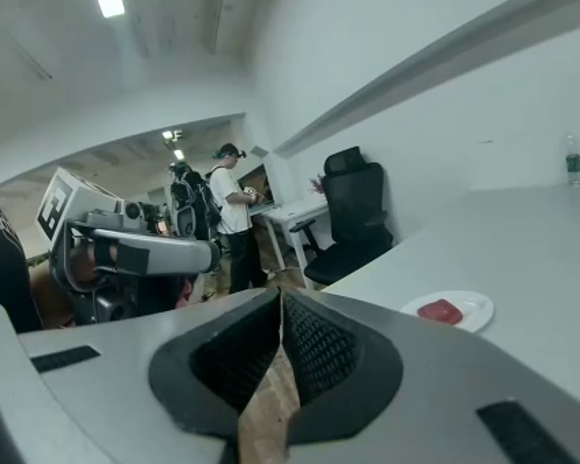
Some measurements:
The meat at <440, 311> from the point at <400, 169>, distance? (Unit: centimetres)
Approximately 113.1 centimetres.
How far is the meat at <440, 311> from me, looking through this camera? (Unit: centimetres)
Approximately 33.0 centimetres.
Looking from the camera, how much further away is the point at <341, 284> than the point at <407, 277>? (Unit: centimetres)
Approximately 8.1 centimetres.
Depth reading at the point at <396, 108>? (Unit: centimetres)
Approximately 103.3 centimetres.
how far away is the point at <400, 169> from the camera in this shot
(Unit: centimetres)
Approximately 121.4 centimetres.
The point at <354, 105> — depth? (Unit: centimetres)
Approximately 129.4 centimetres.
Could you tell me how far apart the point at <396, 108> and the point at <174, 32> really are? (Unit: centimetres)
Approximately 280.1 centimetres.
